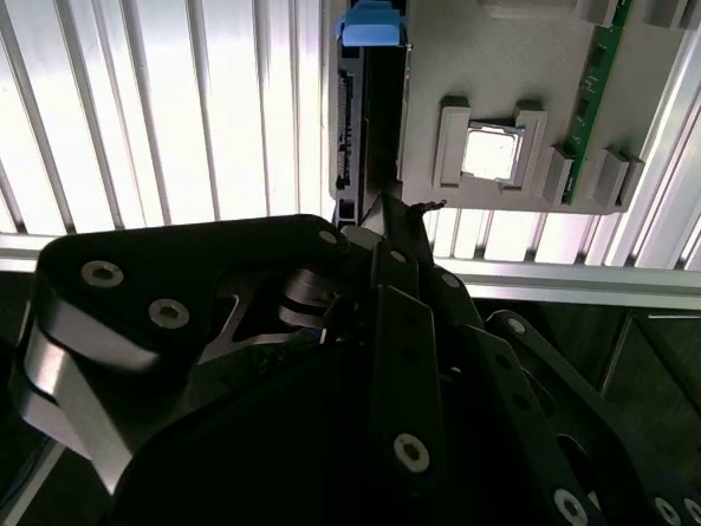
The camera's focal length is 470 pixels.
> how far past pixel <166, 11> is pixel <480, 202>, depth-wise
Around 5.1 centimetres.
> Tell me the distance between pixel <79, 24> and pixel <480, 202>.
Around 27.7 centimetres.
> Length of the straight line joining pixel <466, 103> and pixel <54, 385>?
Around 26.4 centimetres.
> Depth to pixel <79, 24>, please.
Around 28.0 centimetres.
> pixel <466, 103> or pixel <394, 455> nearer to camera
Pixel <394, 455>.
